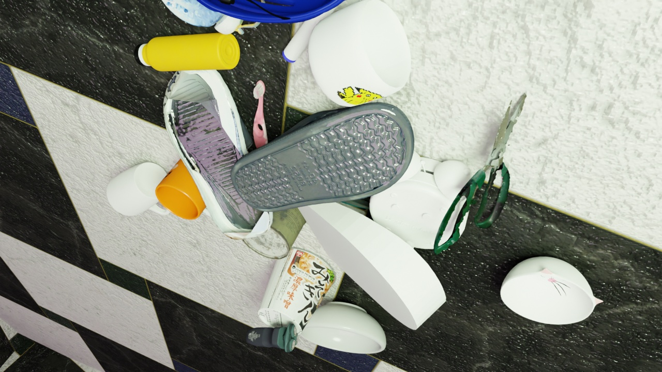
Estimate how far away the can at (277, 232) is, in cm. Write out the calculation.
Endpoints: (255, 252), (299, 210)
Physical size ≈ 9.9 cm
Size in pixels = √((299 − 255)² + (252 − 210)²) = 61 px
Focal length ≈ 470 px
Depth = focal length × physical size / size in pixels = 470 × 9.9 / 61 = 76.3 cm
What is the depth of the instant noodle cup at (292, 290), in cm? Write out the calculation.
Endpoints: (315, 255), (270, 327)
Physical size ≈ 15.8 cm
Size in pixels = √((315 − 270)² + (327 − 255)²) = 85 px
Depth = focal length × physical size / size in pixels = 470 × 15.8 / 85 = 87.4 cm
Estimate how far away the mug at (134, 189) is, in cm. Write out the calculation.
Endpoints: (108, 183), (169, 212)
Physical size ≈ 12.2 cm
Size in pixels = √((169 − 108)² + (212 − 183)²) = 68 px
Depth = focal length × physical size / size in pixels = 470 × 12.2 / 68 = 84.3 cm
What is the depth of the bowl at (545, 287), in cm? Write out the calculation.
Endpoints: (502, 301), (602, 301)
Physical size ≈ 13.7 cm
Size in pixels = 602 − 502 = 100 px
Depth = focal length × physical size / size in pixels = 470 × 13.7 / 100 = 64.4 cm
